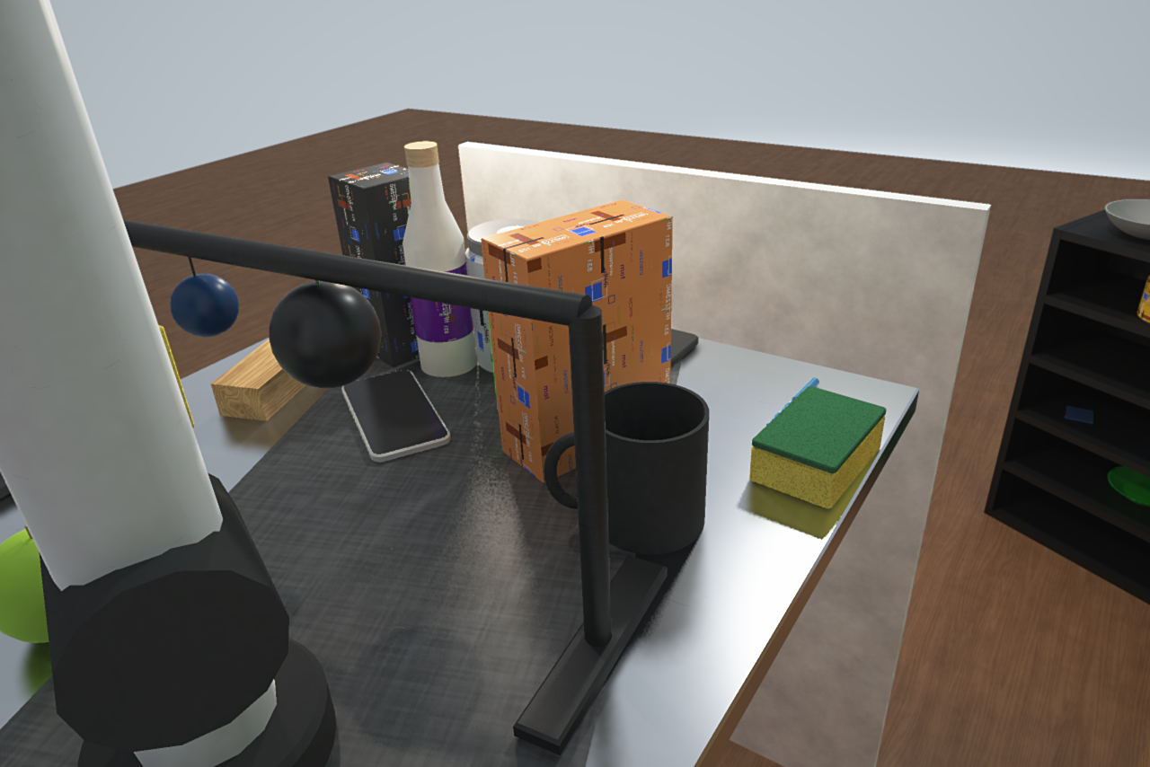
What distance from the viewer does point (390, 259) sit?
0.84 metres

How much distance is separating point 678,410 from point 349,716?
1.022ft

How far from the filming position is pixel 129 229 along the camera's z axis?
55.0cm

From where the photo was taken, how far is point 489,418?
2.582ft

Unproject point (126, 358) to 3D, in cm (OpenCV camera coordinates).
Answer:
(-18.0, -1.0, 33.4)

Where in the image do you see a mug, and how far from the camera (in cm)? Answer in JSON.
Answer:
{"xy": [649, 470], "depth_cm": 57.3}

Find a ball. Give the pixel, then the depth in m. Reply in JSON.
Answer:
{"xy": [324, 334], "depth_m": 0.484}

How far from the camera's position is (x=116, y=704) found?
367 mm

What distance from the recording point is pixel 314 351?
1.590ft

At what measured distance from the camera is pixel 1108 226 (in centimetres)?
157.7

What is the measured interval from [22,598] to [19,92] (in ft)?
1.20

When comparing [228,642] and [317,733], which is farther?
[317,733]

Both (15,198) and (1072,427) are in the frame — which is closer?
(15,198)

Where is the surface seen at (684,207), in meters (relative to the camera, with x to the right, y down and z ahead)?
(0.135, -0.217, 1.025)

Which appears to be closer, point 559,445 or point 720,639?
point 720,639

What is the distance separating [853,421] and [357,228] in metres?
0.51

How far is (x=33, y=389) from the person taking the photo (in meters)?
0.32

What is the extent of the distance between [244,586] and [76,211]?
0.576ft

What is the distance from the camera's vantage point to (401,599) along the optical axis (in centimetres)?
58.0
